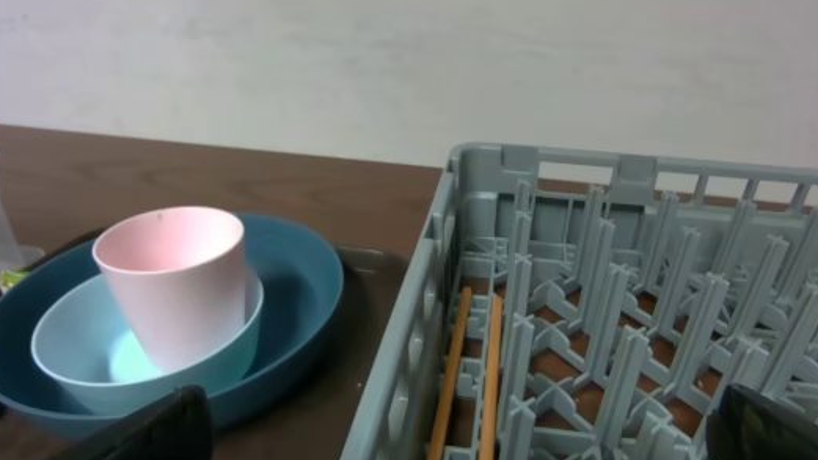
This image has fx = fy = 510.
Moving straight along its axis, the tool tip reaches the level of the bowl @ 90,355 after 16.5 cm.
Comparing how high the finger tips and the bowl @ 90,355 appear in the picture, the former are lower.
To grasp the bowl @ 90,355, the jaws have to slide left.
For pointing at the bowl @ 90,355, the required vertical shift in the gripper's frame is down.
